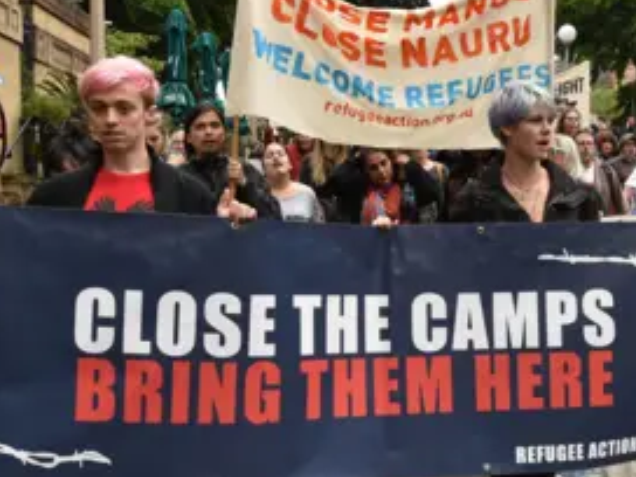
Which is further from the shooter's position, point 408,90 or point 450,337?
point 408,90

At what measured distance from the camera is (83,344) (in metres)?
3.52

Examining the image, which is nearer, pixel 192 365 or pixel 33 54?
pixel 192 365

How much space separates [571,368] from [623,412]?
229 millimetres

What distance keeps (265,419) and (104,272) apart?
653 millimetres

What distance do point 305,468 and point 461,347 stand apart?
0.62 m

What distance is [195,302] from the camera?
3543 mm

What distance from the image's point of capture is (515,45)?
248 inches

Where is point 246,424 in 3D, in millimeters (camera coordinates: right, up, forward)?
(-213, -568, 3548)

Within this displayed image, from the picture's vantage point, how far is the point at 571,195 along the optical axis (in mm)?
3931

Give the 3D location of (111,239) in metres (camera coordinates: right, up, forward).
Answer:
(-0.60, 0.00, 3.52)

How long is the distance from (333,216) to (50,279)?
443 cm

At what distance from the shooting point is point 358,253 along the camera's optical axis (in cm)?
365

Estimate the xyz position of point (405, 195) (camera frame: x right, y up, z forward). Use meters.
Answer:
(0.61, 0.30, 7.98)

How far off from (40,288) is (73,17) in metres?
22.3

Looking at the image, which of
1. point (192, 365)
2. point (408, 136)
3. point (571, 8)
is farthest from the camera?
point (571, 8)

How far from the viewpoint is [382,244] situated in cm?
367

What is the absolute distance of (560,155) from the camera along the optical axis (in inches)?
343

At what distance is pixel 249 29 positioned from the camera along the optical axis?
5.90 metres

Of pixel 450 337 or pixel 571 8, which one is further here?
pixel 571 8

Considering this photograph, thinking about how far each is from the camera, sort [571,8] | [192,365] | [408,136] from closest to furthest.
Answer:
[192,365]
[408,136]
[571,8]

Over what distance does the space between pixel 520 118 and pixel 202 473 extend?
1.54 metres

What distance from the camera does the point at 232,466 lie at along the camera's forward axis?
3537mm
